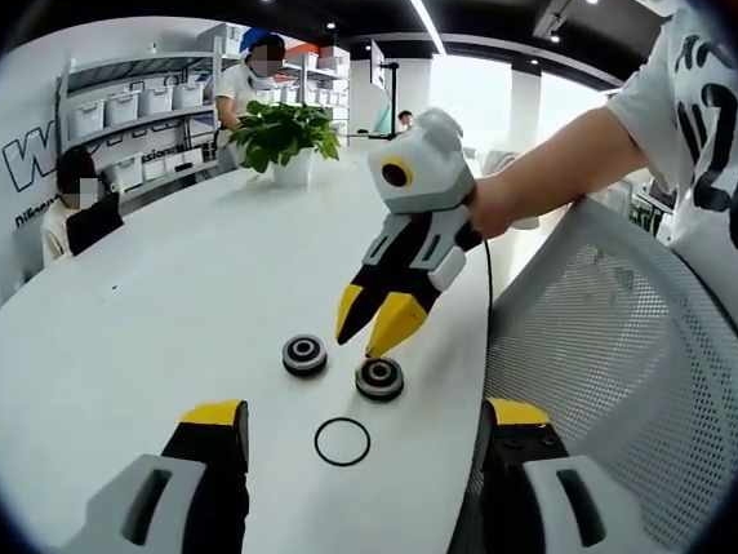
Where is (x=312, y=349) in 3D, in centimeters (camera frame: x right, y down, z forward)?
(-5.2, 6.7, 24.4)

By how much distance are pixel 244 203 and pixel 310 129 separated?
0.956ft

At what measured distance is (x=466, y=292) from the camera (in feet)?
1.181

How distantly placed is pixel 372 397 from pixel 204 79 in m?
3.318

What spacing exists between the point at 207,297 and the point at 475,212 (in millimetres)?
354

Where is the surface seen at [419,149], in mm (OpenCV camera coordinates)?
(37, -95, 186)

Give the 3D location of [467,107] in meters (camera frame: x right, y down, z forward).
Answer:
(1.859, -3.234, 4.253)

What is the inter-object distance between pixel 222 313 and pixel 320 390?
0.176 metres

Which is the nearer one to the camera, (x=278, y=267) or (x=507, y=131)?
(x=278, y=267)

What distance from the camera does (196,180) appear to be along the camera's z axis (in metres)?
2.247

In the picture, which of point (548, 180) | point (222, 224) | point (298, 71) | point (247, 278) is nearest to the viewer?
point (548, 180)

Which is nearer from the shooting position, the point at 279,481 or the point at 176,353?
the point at 279,481

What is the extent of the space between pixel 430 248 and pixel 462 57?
5.826 meters

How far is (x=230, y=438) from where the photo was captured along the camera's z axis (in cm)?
7.1

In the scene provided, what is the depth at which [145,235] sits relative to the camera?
21.64 inches

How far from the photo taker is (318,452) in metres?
0.177

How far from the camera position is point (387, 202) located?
239mm

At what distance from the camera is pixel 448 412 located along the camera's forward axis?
0.209 metres

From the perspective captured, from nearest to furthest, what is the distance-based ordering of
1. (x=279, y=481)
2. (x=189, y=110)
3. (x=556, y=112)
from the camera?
(x=279, y=481), (x=189, y=110), (x=556, y=112)

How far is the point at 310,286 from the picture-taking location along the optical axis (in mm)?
368

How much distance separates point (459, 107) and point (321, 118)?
15.966ft

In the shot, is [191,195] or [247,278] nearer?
[247,278]

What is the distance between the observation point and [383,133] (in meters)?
1.956
